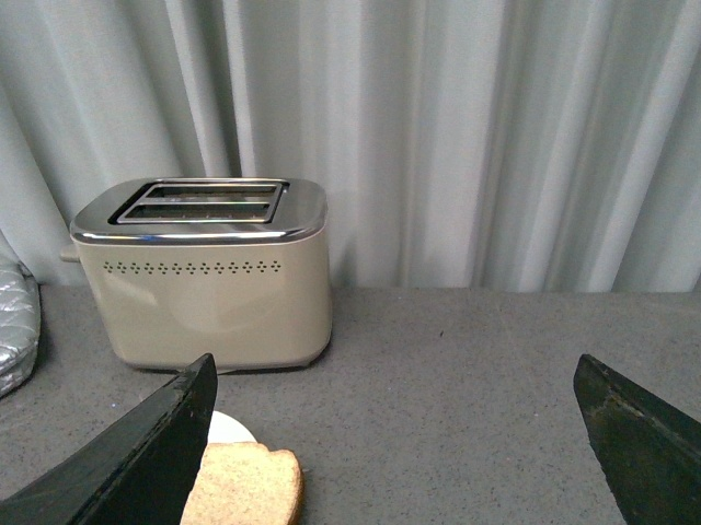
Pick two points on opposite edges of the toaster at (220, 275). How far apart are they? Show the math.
Real size: about 23.7 cm
Edge pixels: (87, 275), (328, 275)
Apparent size = 328 - 87 = 241 px
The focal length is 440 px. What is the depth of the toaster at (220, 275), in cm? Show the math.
Distance = focal length * real size / apparent size = 440 * 23.7 / 241 = 43.3 cm
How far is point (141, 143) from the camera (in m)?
0.542
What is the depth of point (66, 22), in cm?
47.2
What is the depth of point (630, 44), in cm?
50.6
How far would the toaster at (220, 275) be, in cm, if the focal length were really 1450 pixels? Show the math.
Distance = focal length * real size / apparent size = 1450 * 23.7 / 241 = 142.6 cm
